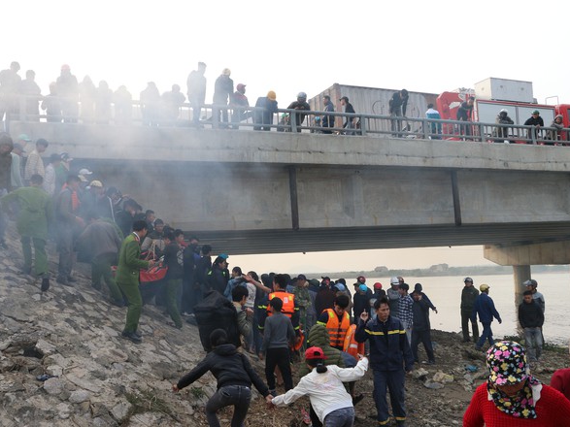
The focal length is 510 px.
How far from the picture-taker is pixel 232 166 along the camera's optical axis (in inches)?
480

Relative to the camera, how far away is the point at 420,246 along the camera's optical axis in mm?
27088

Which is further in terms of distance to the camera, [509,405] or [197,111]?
[197,111]

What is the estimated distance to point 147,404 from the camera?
223 inches

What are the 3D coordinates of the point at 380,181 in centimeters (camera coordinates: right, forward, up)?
(260, 1390, 86)

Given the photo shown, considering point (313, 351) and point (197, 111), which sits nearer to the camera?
point (313, 351)

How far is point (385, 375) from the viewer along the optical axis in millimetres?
6732

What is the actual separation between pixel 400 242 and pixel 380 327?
18.3 meters

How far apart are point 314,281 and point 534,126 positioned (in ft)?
29.1

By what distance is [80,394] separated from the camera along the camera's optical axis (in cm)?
529

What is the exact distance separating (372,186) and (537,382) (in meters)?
11.1

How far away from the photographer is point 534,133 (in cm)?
1540

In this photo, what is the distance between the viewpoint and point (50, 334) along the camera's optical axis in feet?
20.1

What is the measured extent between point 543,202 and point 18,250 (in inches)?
568

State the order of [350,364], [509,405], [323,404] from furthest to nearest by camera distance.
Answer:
[350,364]
[323,404]
[509,405]

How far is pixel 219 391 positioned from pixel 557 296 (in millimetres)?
42473

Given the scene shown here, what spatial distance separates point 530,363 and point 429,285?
5610 cm

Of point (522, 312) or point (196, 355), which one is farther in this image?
point (522, 312)

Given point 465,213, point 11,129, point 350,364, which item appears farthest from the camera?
point 465,213

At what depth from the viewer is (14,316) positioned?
20.3 feet

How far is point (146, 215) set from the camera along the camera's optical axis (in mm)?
9350

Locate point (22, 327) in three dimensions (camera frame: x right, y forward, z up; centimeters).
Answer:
(-316, 602, -138)

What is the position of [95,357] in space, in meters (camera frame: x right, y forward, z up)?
(-2.32, 6.12, -1.76)
